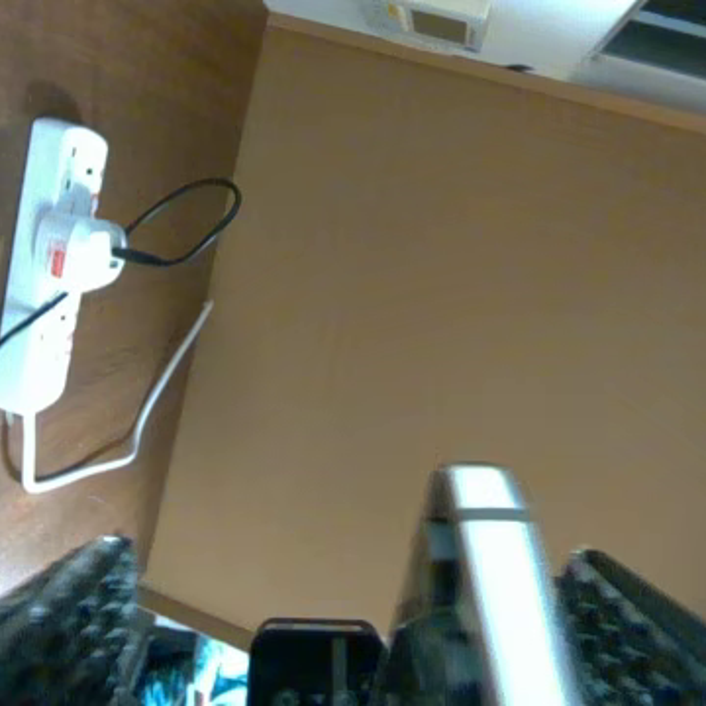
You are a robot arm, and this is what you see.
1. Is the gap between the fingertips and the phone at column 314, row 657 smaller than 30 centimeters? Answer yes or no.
yes
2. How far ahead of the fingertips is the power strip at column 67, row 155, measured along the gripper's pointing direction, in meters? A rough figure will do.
0.36 meters
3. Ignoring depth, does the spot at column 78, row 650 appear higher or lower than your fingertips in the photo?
lower
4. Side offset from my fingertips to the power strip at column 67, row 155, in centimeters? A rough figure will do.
left: 19 centimeters
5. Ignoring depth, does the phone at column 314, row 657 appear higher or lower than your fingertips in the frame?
lower
